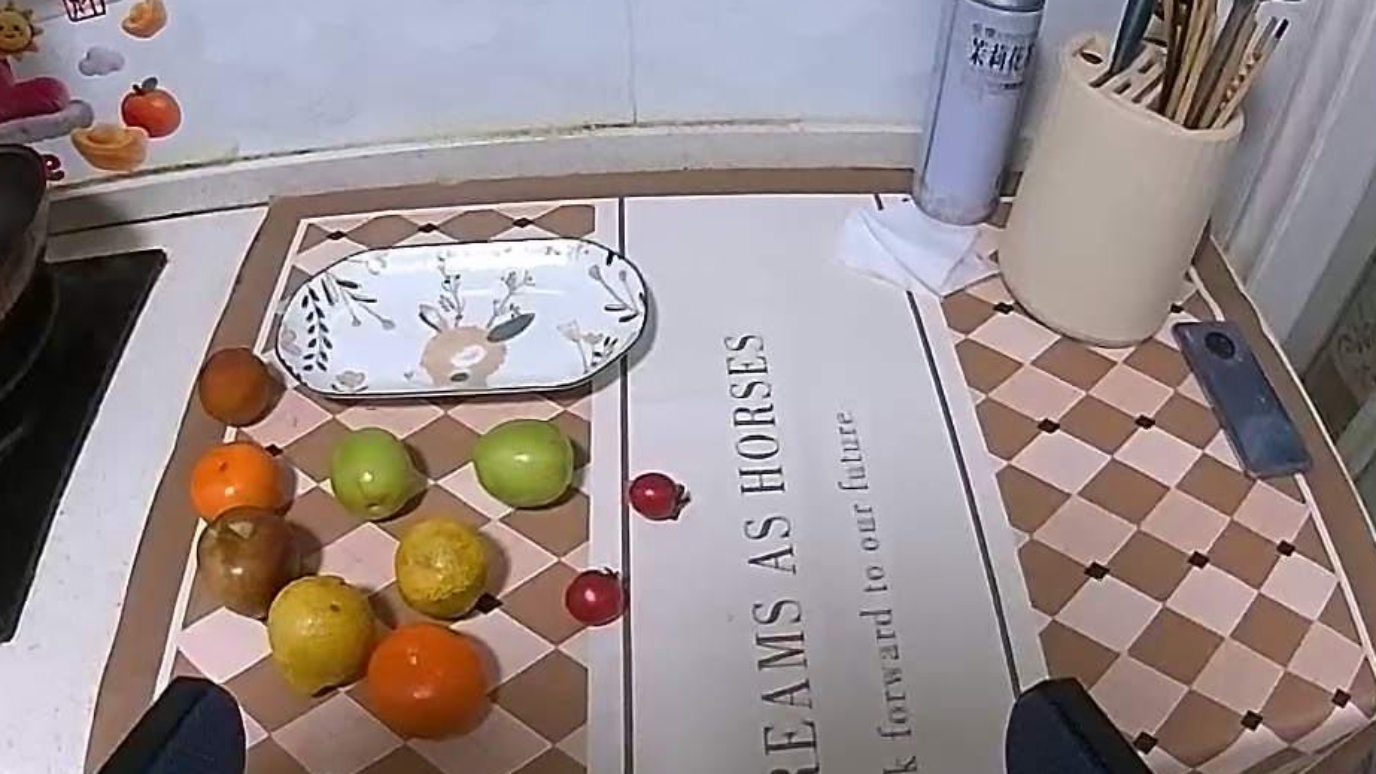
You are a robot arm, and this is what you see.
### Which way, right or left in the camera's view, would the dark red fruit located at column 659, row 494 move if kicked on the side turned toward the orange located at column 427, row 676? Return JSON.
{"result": "right"}

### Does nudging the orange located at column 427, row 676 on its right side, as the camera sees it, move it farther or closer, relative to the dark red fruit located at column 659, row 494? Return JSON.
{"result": "farther"}

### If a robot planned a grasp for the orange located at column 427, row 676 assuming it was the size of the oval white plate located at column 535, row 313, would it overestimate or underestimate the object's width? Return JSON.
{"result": "overestimate"}

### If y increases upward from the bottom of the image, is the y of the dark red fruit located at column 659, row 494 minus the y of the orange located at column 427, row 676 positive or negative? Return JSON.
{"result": "positive"}

